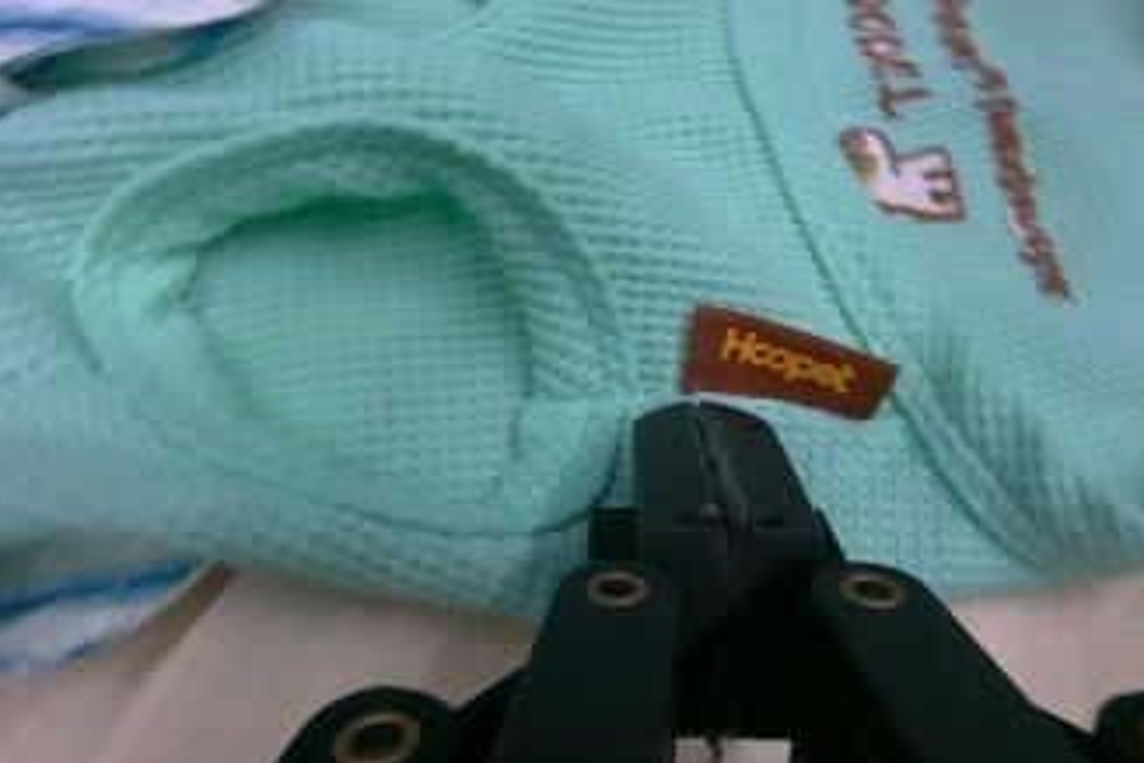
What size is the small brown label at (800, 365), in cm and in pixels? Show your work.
True size ≈ 2.9 cm
Endpoints: (686, 348), (893, 379)
Size in the image = √((893 − 686)² + (379 − 348)²) = 209 px
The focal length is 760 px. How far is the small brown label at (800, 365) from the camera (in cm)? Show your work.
Distance = focal length × true size ÷ size in the image = 760 × 2.9 ÷ 209 = 10.5 cm
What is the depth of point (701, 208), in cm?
10.6
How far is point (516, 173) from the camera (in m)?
0.097
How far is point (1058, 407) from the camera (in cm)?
11.0
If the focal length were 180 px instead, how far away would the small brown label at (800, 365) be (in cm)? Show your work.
Distance = focal length × true size ÷ size in the image = 180 × 2.9 ÷ 209 = 2.5 cm
